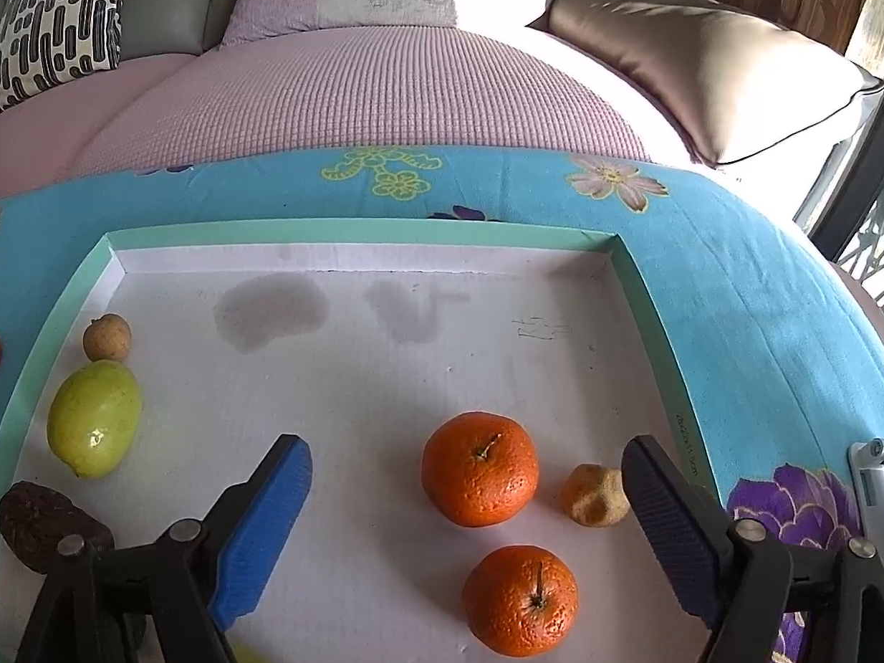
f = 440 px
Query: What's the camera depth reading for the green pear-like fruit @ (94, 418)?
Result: ~119 mm
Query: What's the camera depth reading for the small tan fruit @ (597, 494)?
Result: ~136 mm
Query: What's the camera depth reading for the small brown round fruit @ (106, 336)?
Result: ~156 mm
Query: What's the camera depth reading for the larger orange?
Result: ~129 mm
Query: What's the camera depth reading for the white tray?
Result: ~200 mm
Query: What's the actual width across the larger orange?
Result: ~38 mm
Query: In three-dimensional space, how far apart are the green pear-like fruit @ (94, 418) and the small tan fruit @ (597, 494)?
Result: ~186 mm
